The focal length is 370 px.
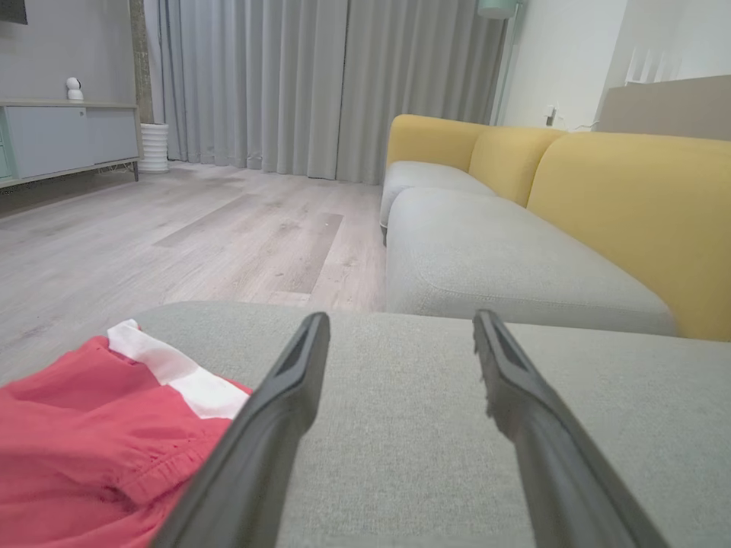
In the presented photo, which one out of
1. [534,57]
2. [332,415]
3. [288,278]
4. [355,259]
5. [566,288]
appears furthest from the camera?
[534,57]

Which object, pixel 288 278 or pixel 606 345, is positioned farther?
pixel 288 278

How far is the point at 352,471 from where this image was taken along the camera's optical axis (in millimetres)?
253

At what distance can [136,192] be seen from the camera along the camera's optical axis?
2448 mm

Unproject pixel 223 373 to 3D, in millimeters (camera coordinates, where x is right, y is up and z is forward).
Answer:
(-130, -92, 349)

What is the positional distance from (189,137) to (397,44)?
6.851 ft

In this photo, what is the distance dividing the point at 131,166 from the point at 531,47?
10.230 feet

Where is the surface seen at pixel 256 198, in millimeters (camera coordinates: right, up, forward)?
(-732, 513, 2632)

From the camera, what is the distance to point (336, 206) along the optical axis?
2.687 meters

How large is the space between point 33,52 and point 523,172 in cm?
278.8

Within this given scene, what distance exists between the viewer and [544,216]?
1.462 meters

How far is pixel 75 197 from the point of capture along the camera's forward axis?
221.7 centimetres

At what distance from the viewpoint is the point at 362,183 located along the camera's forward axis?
3681mm

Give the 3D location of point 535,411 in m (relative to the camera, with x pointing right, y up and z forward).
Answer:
(0.033, -0.026, 0.068)

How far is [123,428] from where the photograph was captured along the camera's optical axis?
0.719 feet

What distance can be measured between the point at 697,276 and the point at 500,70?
3.262 m

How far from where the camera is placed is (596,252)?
38.44 inches

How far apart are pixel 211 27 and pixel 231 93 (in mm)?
537

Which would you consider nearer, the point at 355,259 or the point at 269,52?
the point at 355,259

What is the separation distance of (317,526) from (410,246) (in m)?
0.744

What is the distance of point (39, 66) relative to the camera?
7.491 feet

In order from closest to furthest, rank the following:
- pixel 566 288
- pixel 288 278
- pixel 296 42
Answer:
pixel 566 288, pixel 288 278, pixel 296 42

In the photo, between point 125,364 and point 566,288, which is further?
point 566,288
